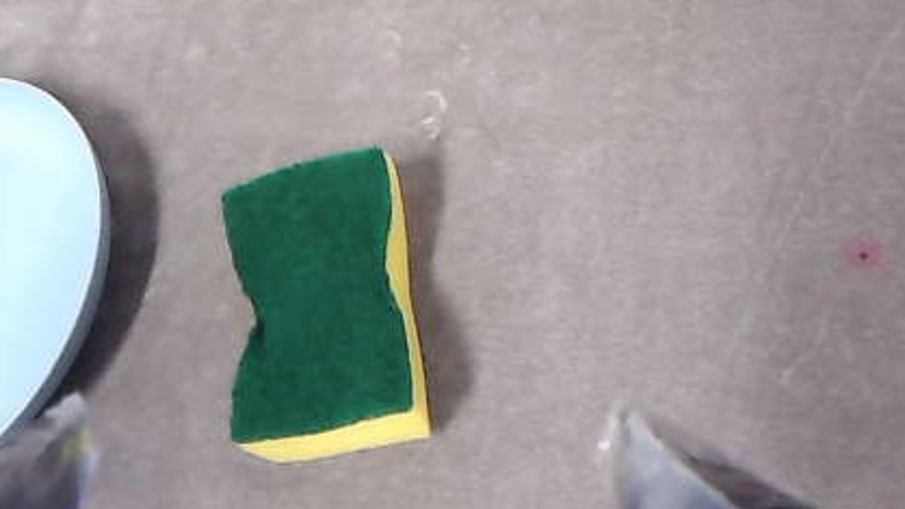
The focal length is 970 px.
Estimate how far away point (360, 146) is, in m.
0.394
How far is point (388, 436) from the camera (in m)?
0.331
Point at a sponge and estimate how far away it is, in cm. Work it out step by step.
Pixel: (328, 384)
Edge pixels: (297, 164), (334, 454)
Span in the image = √((334 − 297)² + (454 − 164)²) = 292 px
Actual span ≈ 10.4 cm
Depth = focal length × actual span / span in the image = 970 × 10.4 / 292 = 34.5 cm
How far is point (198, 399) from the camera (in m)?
0.380
